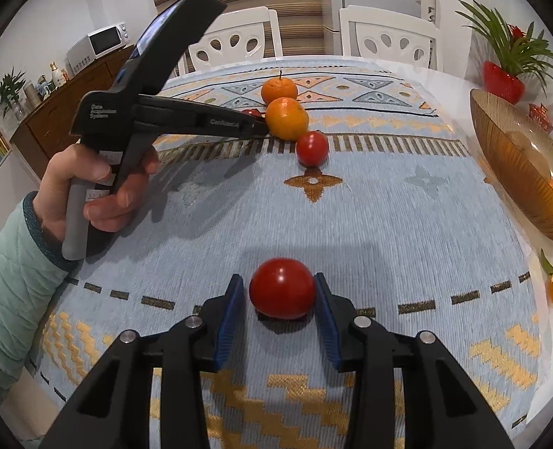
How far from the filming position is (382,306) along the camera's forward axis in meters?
0.110

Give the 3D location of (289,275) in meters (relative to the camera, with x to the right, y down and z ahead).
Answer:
(0.006, 0.023, 0.100)

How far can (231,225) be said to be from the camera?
0.158 metres

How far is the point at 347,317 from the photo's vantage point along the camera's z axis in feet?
0.273

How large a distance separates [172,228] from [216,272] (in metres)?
0.057

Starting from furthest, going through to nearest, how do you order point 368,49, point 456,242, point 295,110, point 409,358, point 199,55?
point 199,55 > point 368,49 > point 295,110 > point 456,242 > point 409,358

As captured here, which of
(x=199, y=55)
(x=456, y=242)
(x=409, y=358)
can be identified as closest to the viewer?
(x=409, y=358)

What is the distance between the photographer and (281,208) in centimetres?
16.1

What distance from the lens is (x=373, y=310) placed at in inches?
4.31

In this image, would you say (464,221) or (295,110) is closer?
(464,221)

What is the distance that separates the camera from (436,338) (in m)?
0.061

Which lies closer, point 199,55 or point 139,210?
point 139,210

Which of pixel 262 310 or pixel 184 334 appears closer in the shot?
pixel 184 334

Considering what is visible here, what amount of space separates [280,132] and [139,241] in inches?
5.95

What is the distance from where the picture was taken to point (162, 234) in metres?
0.160

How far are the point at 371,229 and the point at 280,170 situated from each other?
0.294ft

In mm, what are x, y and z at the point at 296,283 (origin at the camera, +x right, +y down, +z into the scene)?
(9, 27, 99)

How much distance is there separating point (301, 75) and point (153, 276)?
35.9 centimetres

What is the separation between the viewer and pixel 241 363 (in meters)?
0.102

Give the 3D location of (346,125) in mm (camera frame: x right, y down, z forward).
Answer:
(76, -108, 217)

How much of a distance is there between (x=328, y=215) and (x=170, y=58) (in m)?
0.147

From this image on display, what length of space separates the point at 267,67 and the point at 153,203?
1.235 ft

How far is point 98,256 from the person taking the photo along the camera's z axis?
0.510 ft
